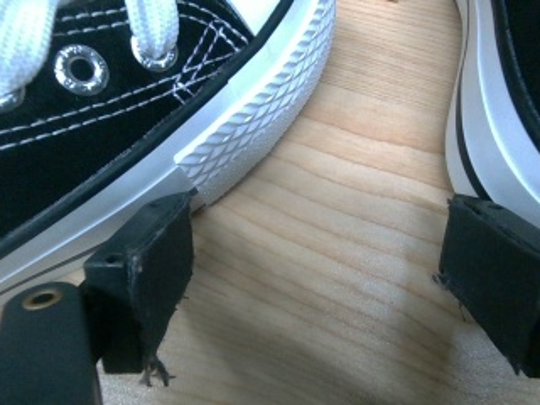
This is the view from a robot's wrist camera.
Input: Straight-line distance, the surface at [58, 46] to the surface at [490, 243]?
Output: 93 millimeters
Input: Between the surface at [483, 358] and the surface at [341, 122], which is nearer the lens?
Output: The surface at [483, 358]
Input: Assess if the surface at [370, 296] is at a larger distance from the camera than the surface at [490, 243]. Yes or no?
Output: Yes
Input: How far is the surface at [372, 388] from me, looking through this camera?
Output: 89 millimeters
